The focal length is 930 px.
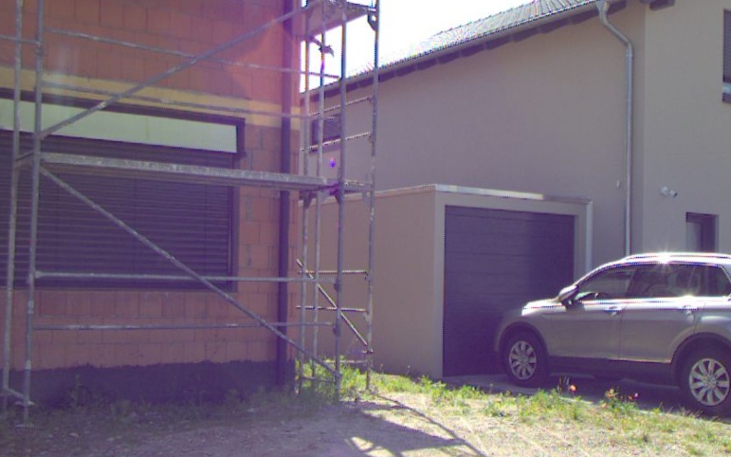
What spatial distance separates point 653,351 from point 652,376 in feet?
0.96

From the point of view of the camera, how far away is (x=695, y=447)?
24.3 ft

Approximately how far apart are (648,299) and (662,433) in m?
2.56

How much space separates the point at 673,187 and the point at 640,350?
476 cm

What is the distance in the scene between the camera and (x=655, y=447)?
730cm

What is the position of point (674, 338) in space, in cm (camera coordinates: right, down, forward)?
(357, 115, 999)

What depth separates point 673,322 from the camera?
9747mm

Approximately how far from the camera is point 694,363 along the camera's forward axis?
9800mm

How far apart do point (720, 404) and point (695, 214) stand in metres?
5.56

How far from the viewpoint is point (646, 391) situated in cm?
1099

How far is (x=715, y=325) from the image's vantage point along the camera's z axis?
31.5ft

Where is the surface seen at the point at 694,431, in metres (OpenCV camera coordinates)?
(2.97, 1.66, 7.81)

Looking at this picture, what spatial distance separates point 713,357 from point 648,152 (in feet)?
15.6

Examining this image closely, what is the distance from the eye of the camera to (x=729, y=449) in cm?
726

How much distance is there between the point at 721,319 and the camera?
31.3 feet

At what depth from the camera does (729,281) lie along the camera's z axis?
9.67 m

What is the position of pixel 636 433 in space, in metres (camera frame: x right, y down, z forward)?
(2.43, 1.64, 7.64)

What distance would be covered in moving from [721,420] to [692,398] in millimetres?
1395
